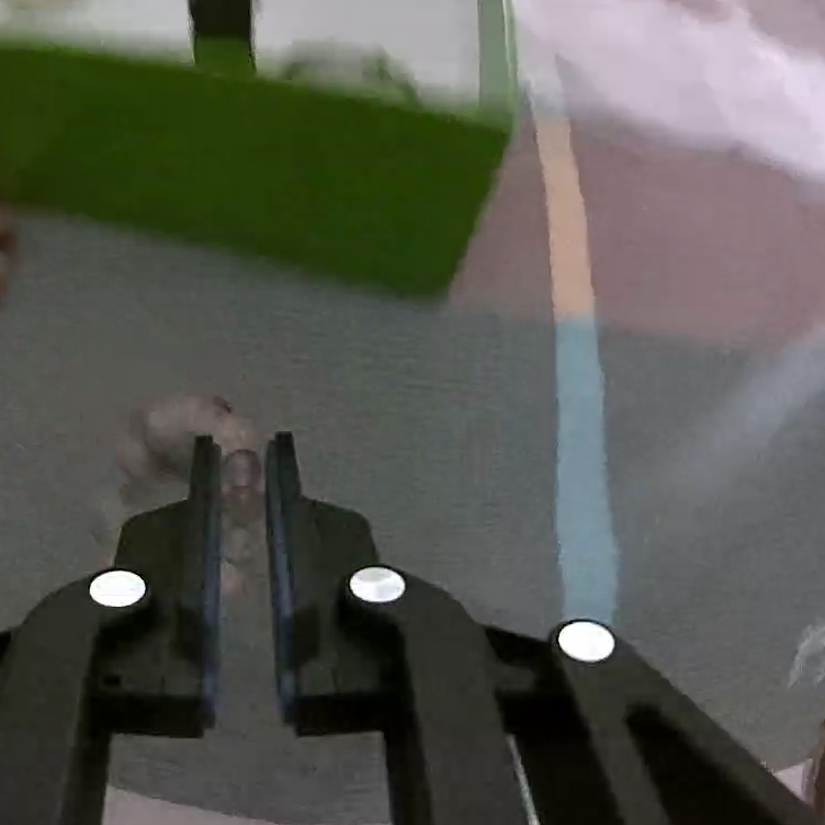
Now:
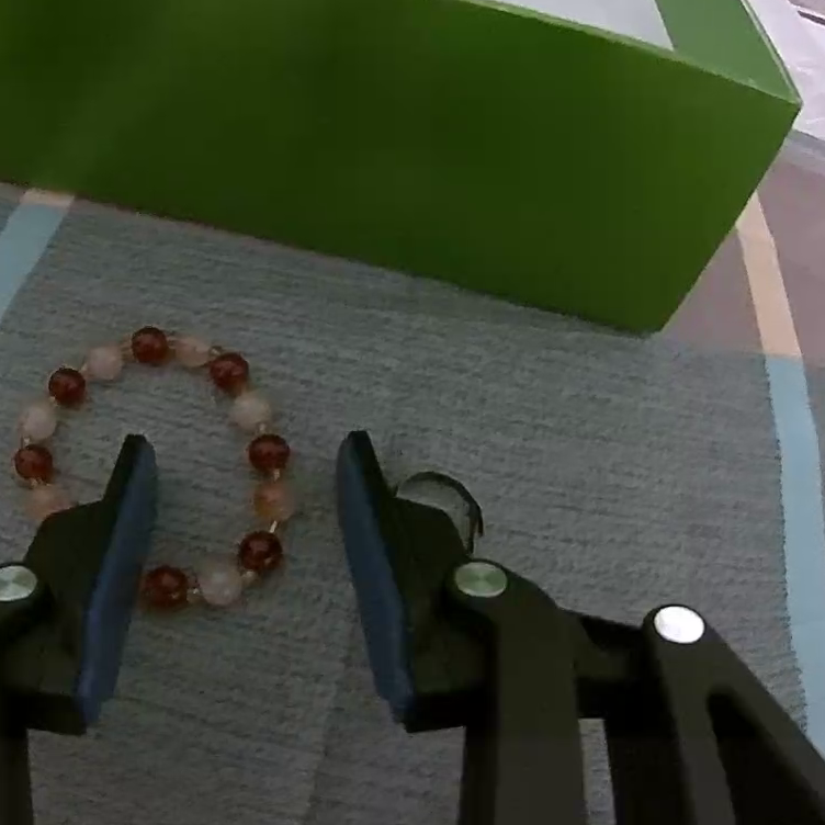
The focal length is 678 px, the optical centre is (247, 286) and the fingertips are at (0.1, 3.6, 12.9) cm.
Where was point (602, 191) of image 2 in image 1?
[370, 196]
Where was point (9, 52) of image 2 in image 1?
out of view
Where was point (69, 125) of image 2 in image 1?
out of view
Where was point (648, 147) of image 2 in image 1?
[402, 165]
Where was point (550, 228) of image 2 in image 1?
[334, 222]
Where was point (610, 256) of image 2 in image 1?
[386, 241]
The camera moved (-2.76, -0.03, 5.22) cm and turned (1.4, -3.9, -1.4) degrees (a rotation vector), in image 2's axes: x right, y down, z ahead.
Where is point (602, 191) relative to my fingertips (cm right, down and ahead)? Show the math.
In image 1: (370, 196)
Lens distortion: too large to triangulate
Estimated depth: about 12.1 cm
Right of the camera: about 7.1 cm
Down from the camera: about -1.9 cm
Offset = (right, down, depth) - fingertips = (7.1, -1.9, 12.1) - (0.1, 3.6, 12.9) = (7.0, -5.5, -0.8) cm
Between the fingers? no
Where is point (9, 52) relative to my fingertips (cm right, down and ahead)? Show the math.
In image 1: out of view, so can't triangulate
Estimated depth: about 14.2 cm
Right of the camera: about -5.5 cm
Down from the camera: about -5.4 cm
Offset = (right, down, depth) - fingertips = (-5.5, -5.4, 14.2) - (0.1, 3.6, 12.9) = (-5.6, -9.0, 1.3) cm
Between the fingers? no
